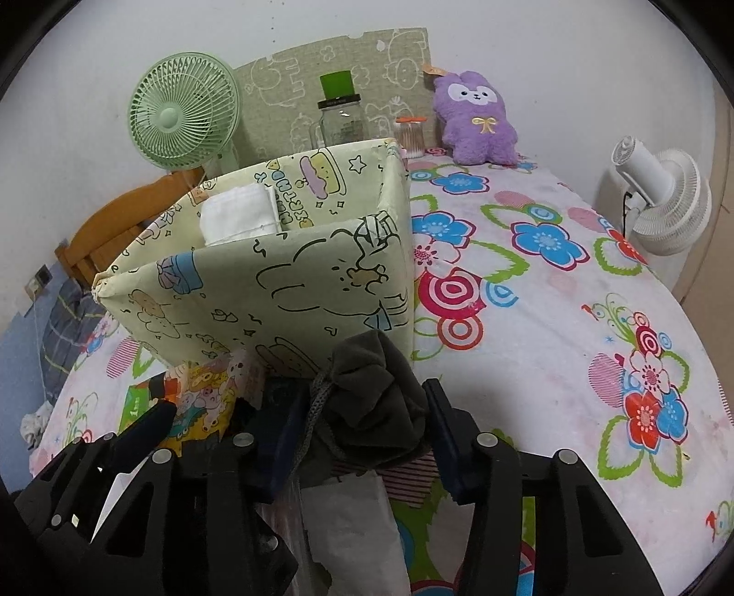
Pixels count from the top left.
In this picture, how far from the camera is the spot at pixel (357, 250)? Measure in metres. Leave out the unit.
0.092

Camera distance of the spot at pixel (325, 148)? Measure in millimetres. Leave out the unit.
197

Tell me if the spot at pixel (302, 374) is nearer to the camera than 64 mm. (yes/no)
no

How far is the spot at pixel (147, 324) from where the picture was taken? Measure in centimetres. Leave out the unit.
13.6

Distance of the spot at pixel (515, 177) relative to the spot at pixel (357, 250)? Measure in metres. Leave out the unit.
0.390

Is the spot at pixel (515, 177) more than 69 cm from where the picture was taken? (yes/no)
no

